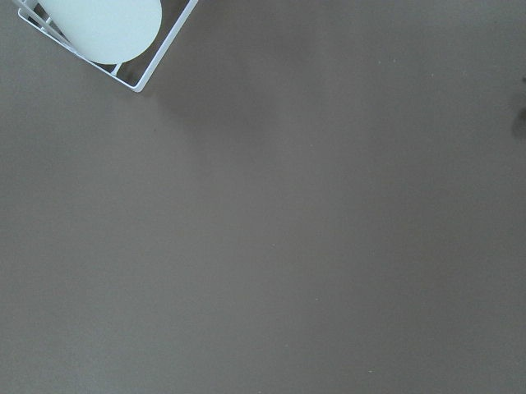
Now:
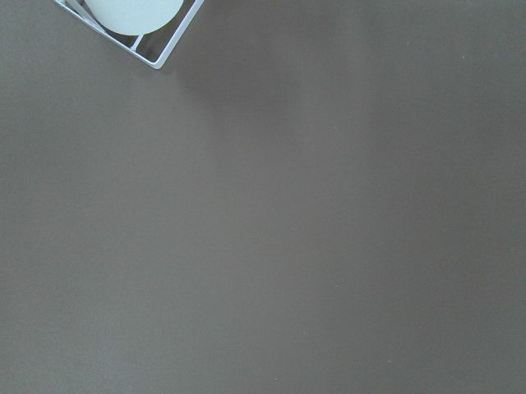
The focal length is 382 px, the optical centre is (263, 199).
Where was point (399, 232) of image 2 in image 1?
[376, 246]
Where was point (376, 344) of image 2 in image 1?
[357, 356]
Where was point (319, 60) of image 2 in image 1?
[294, 81]
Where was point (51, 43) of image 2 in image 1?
[33, 69]
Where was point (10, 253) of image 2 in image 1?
out of view
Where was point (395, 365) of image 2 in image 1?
[376, 377]
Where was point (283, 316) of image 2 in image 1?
[266, 331]
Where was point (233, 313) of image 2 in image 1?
[216, 329]
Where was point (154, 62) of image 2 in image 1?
[134, 86]
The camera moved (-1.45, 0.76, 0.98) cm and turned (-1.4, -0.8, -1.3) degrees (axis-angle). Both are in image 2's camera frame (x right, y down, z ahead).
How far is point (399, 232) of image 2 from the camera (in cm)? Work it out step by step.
In image 1: (376, 246)
Lens distortion: small
With the camera's turn undone = (376, 246) rotated by (1.4, 0.8, 1.3) degrees = (381, 239)
Disparity in x = 381 - 399 = -18 px
Pixels from centre = 381 - 263 = 118 px
Depth = (focal length * move right - pixels from centre * move ahead) / disparity = (382 * (-1.45) - 118 * 0.98) / (-18) = (-553.9 - 115.64) / (-18) = -669.54 / (-18) = 37.2 cm
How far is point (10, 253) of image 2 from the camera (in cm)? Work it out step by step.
In image 1: out of view, so can't triangulate
Depth by eye: about 36.9 cm
